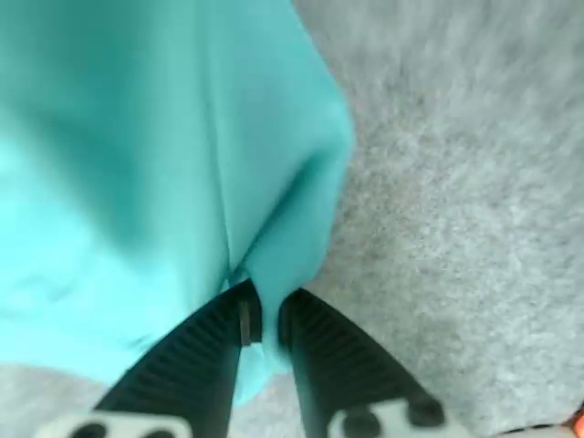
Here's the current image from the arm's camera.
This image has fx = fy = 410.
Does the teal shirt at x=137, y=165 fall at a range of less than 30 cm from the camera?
Yes.

